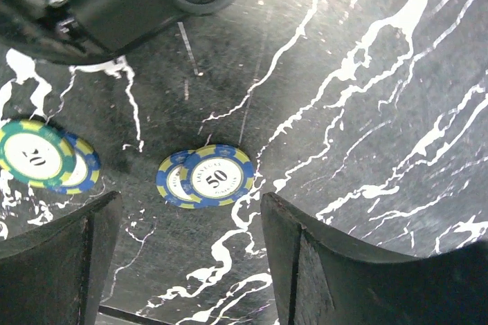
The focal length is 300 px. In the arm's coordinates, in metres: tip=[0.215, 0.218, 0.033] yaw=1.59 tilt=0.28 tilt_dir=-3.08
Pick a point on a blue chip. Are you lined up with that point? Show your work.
Blue chip: pixel (218, 167)
Spot straight below the gripper: (190, 180)
Gap right in the image ≈ 0.014 m
Gap up in the image ≈ 0.009 m
Image right, in the arm's axes = (cos(yaw), sin(yaw)) = (cos(1.59), sin(1.59)) = (-0.019, 1.000)
Image up, in the arm's axes = (-sin(yaw), cos(yaw)) = (-1.000, -0.019)
Move = gap right × image right + gap up × image up = 0.014 × (-0.019, 1.000) + 0.009 × (-1.000, -0.019) = (-0.009, 0.014) m
Goal = tip + move = (0.215, 0.218) + (-0.009, 0.014) = (0.206, 0.232) m
Distance to move = √((-0.009)² + 0.014²) = 0.017 m
Lined up (within 0.02 m)? 0.017 < 0.02, so yes
